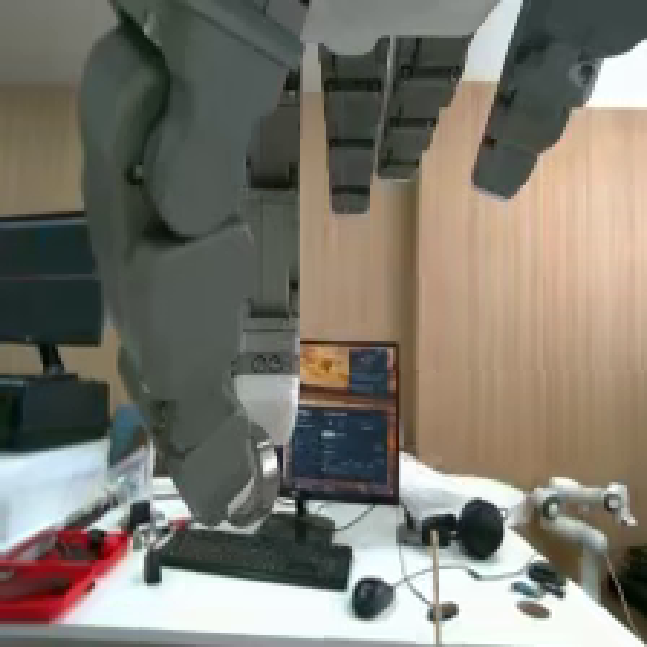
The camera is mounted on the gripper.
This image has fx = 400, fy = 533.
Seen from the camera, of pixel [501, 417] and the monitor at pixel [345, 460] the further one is pixel [501, 417].
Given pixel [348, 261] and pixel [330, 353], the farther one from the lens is pixel [348, 261].
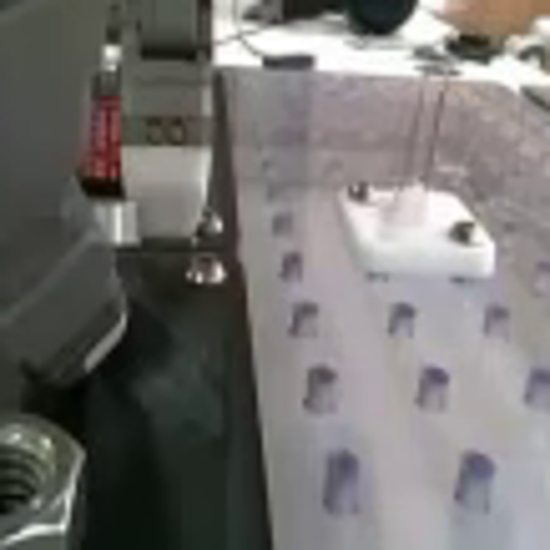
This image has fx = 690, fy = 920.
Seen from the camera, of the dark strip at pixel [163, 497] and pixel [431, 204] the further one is pixel [431, 204].
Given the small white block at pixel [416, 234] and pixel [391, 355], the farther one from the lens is the small white block at pixel [416, 234].
